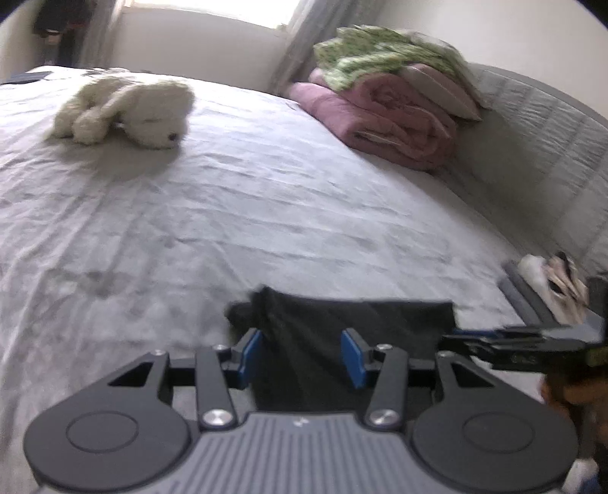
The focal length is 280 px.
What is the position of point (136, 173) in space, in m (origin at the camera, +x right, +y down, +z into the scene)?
(-0.215, -0.122, 0.311)

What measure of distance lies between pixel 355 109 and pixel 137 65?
1.971m

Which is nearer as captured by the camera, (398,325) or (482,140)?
(398,325)

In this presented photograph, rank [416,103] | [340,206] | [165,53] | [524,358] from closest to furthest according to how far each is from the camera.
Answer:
[524,358] < [340,206] < [416,103] < [165,53]

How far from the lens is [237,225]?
0.309m

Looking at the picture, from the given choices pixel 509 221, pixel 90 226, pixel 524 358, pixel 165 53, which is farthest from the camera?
pixel 165 53

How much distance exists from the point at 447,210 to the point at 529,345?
604 millimetres

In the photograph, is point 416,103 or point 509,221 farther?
point 416,103

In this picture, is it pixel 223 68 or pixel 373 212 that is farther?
pixel 223 68

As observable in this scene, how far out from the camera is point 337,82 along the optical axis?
84.5cm

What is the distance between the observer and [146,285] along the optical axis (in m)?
0.202

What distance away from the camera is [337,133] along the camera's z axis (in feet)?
2.856

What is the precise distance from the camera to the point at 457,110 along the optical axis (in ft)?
2.834

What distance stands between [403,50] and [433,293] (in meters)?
0.933

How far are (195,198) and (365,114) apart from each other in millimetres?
752

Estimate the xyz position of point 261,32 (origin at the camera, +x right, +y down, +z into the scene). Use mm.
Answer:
(-320, -1892, 1691)

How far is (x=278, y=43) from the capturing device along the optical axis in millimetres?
1778

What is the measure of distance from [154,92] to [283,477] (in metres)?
0.479

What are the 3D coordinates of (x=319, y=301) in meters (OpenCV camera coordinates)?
(0.015, 0.027, 0.225)

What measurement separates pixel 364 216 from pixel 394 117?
63.3 cm

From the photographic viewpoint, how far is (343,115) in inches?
33.81

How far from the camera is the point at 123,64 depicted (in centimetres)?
149.1

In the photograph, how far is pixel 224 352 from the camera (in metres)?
0.103
